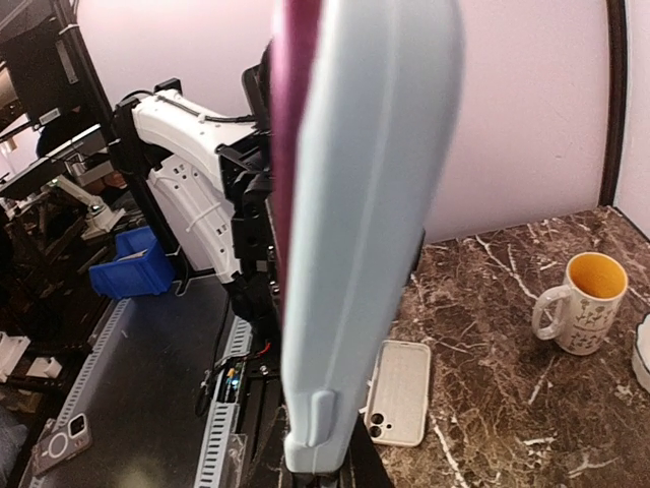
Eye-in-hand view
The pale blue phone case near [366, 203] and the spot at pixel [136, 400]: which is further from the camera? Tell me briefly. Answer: The spot at pixel [136, 400] is farther.
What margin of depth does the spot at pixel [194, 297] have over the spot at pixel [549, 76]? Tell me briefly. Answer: Looks like 8.7 in.
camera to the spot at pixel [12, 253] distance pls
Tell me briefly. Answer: I'd estimate 93.6 in.
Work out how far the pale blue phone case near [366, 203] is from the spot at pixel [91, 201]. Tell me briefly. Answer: Just about 53.3 in.
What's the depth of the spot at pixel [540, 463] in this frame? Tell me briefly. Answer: 11.3 in from the camera.
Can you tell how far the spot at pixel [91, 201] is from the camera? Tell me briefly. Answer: Around 43.1 in.
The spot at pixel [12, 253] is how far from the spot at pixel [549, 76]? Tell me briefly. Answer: 148.4 in or so.
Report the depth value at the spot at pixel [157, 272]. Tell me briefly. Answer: 28.9 in from the camera.
